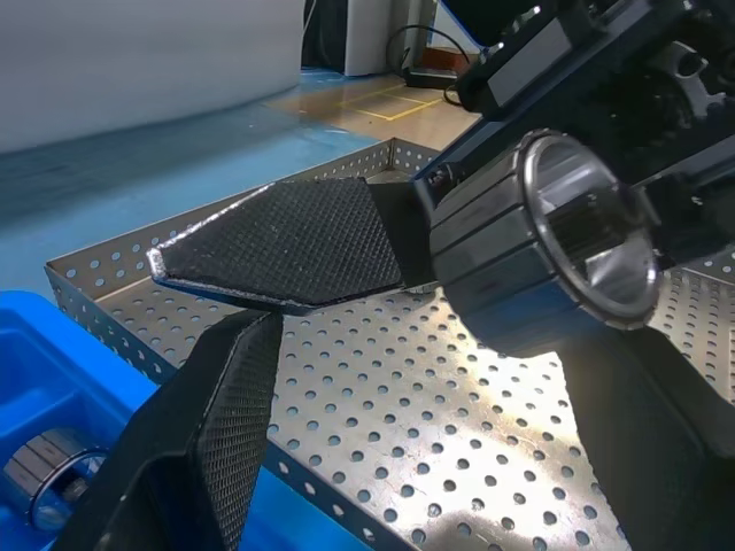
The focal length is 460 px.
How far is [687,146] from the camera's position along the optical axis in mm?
86

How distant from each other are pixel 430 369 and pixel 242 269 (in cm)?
21.1

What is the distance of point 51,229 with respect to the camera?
14.29 inches

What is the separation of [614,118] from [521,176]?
42mm

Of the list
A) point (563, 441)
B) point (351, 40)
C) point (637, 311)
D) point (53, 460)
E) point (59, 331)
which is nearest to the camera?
point (637, 311)

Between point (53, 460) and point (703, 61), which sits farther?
point (53, 460)

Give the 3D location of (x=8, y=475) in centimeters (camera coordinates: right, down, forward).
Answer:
(-13.2, 7.3, 16.2)

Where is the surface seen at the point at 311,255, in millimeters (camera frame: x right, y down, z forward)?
(-11, -4, 88)

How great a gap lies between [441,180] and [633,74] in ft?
0.151

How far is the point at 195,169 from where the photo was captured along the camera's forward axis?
0.491 m

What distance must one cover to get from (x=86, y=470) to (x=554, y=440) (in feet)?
0.715

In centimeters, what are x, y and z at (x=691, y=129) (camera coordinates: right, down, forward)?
(6.2, -2.8, 8.6)

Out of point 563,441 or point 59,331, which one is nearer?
point 59,331

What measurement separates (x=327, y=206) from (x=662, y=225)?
6.5cm

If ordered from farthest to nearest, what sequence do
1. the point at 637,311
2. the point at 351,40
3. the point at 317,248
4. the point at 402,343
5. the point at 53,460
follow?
1. the point at 351,40
2. the point at 402,343
3. the point at 53,460
4. the point at 317,248
5. the point at 637,311

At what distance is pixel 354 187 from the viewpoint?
103 millimetres

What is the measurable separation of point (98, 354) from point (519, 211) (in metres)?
0.183

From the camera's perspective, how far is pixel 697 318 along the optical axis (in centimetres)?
33.1

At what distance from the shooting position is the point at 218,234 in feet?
0.261

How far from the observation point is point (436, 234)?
0.084m

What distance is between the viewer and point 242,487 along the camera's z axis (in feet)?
0.237

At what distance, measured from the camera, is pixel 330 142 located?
1.976 ft

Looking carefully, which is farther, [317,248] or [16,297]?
[16,297]
